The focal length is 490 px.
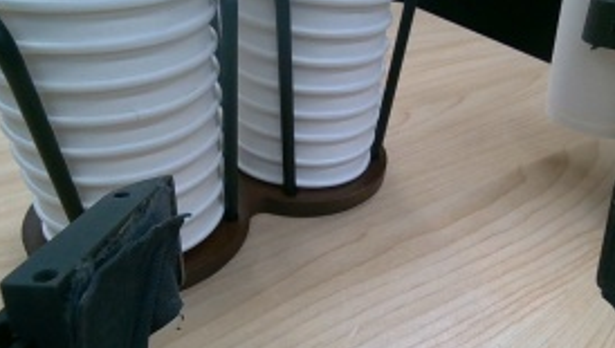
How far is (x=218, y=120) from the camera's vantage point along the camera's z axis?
0.216 metres

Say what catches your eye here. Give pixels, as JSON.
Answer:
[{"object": "dark wire holder", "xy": [236, 227]}]

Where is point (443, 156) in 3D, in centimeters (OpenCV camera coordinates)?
(9.4, -1.2, 32.9)

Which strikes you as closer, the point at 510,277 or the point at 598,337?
the point at 598,337

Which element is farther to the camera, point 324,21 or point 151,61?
point 324,21

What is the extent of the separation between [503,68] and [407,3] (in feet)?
0.863

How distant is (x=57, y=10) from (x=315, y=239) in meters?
0.155

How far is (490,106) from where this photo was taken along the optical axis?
1.306ft

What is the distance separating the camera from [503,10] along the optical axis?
1265 millimetres

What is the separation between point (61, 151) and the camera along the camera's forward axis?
0.578ft

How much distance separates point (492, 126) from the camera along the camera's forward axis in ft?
1.215

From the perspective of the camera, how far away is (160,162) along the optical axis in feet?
0.638

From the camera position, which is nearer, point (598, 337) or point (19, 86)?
point (19, 86)

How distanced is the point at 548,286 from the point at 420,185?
3.81 inches

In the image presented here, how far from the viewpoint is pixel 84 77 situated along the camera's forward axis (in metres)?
0.165

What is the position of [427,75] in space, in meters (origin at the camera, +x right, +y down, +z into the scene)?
(0.112, -0.091, 0.447)

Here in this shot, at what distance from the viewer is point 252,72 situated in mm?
242

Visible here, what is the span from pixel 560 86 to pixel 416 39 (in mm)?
264
